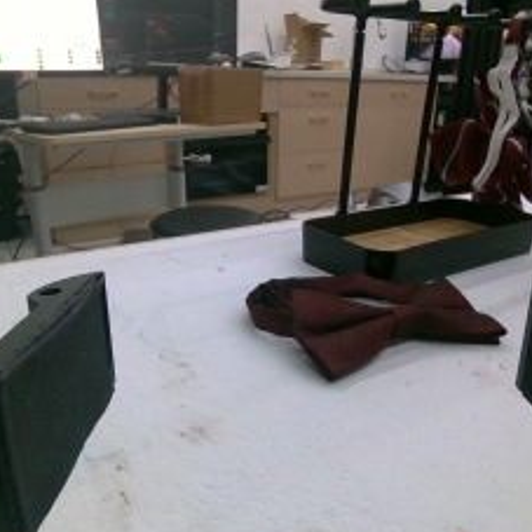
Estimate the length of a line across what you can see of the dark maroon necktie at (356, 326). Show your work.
Physical size ≈ 12.8 cm
Endpoints: (267, 332), (489, 318)
Apparent size = √((489 − 267)² + (332 − 318)²) = 222 px
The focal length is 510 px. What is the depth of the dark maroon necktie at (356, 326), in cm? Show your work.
Distance from the camera = focal length × physical size ÷ apparent size = 510 × 12.8 ÷ 222 = 29.4 cm
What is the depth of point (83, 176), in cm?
240.6
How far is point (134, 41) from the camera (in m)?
1.777
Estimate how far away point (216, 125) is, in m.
1.662
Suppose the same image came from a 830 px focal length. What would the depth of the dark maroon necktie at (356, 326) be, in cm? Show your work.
Distance from the camera = focal length × physical size ÷ apparent size = 830 × 12.8 ÷ 222 = 47.9 cm
